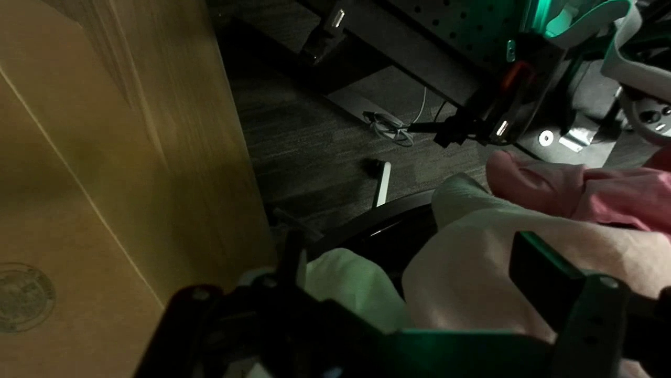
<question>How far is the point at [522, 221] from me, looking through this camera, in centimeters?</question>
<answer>Approximately 25.3 cm.</answer>
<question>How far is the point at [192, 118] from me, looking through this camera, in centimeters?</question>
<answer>Approximately 51.7 cm.</answer>
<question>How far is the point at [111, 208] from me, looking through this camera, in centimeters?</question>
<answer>Approximately 29.1 cm.</answer>
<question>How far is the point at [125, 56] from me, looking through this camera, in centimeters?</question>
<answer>Approximately 48.6 cm.</answer>
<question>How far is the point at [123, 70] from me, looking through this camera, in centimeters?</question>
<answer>Approximately 48.8 cm.</answer>
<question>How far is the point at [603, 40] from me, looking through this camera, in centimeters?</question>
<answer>Approximately 47.7 cm.</answer>
